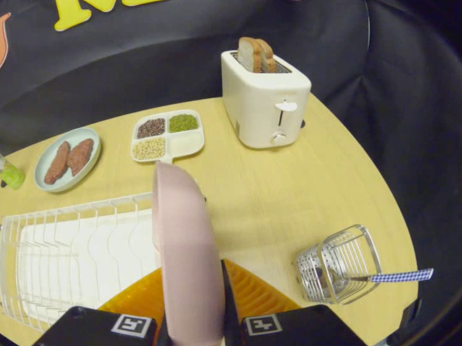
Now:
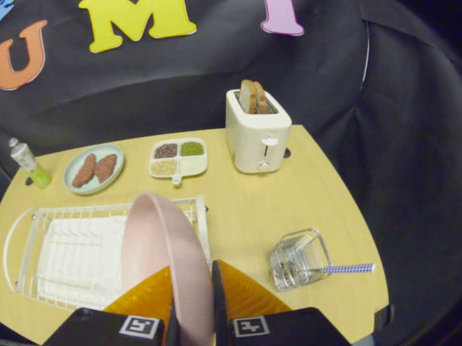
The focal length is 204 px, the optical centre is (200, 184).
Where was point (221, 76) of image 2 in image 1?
[211, 40]
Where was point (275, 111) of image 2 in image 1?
[287, 70]
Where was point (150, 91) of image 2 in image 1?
[128, 62]
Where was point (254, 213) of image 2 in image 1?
[271, 201]
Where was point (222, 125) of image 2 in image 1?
[219, 93]
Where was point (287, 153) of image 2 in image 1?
[303, 123]
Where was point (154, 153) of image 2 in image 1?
[137, 132]
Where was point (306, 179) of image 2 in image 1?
[327, 155]
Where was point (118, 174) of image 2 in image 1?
[95, 162]
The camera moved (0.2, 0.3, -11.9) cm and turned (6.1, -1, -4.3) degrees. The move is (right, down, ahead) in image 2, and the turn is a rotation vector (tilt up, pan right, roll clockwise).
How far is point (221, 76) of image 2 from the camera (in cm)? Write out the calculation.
Same point in image 1: (211, 40)
Lens distortion: too large to triangulate
Estimated depth ≈ 59.0 cm
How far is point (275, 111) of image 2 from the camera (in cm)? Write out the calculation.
Same point in image 1: (287, 70)
Lens distortion: too large to triangulate
Estimated depth ≈ 42.8 cm
